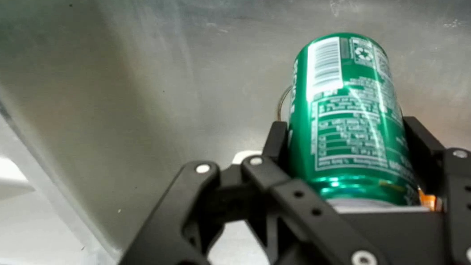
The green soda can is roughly 0.05 m across.
